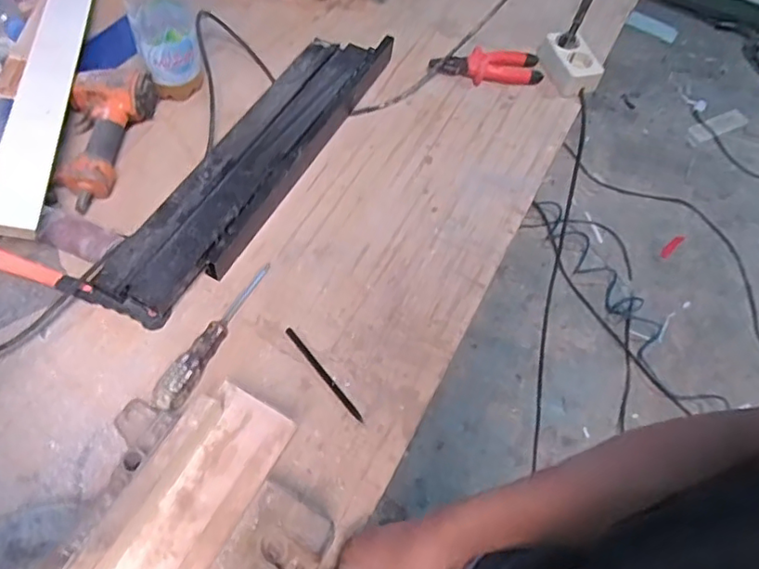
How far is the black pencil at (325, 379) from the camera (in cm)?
67.1
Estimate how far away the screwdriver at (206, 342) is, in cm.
67.0
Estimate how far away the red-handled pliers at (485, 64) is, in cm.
92.2
